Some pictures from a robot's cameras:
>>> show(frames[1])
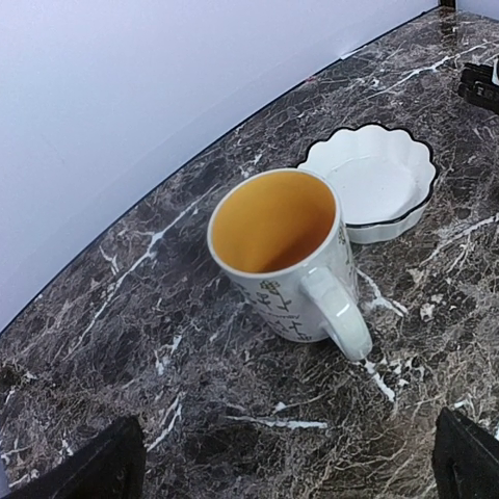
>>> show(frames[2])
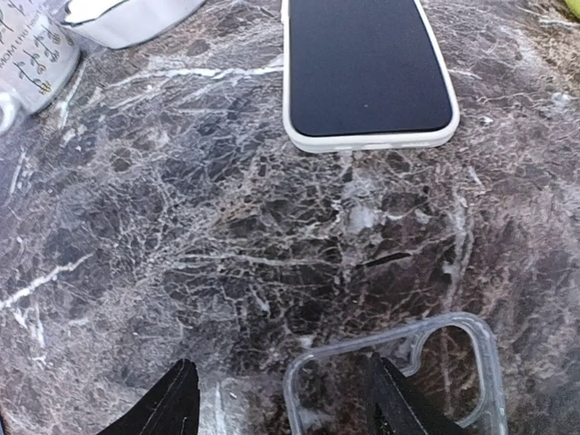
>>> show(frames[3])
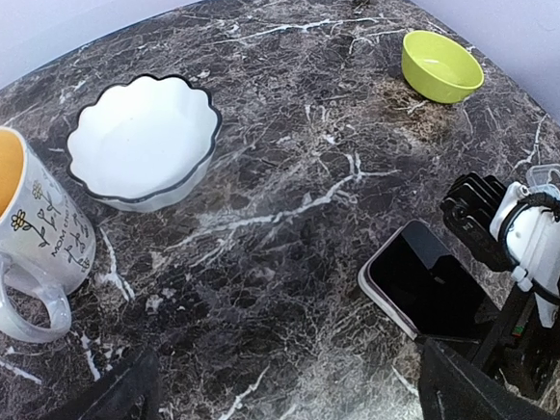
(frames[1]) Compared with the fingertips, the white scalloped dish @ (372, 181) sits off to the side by 9.1 centimeters to the right.
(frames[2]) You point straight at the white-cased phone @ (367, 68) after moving 3.8 centimeters to the right and 9.4 centimeters up.
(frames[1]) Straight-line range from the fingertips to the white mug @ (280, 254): 20.0 centimeters.
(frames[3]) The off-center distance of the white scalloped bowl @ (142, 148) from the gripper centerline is 13.5 centimeters to the left.
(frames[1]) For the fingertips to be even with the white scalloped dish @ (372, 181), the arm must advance 29.6 centimeters.
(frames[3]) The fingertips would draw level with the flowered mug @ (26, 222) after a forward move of 6.4 centimeters.
